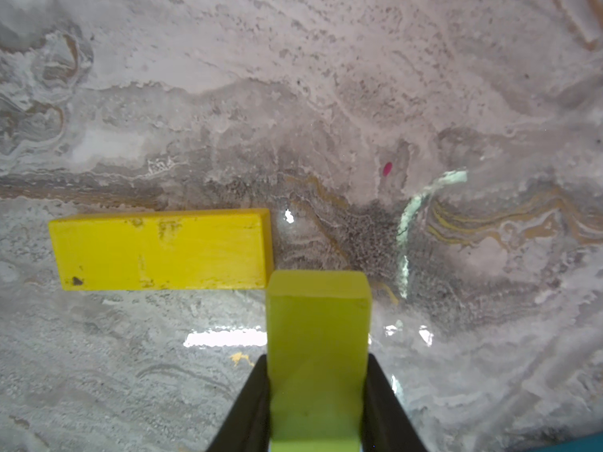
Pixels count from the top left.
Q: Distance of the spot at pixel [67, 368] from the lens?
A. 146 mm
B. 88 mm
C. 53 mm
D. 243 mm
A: A
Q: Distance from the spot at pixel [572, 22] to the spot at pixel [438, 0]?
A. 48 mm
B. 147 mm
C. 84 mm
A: A
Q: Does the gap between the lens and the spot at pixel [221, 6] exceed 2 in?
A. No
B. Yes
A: B
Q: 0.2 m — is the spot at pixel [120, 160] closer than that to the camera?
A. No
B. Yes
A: B
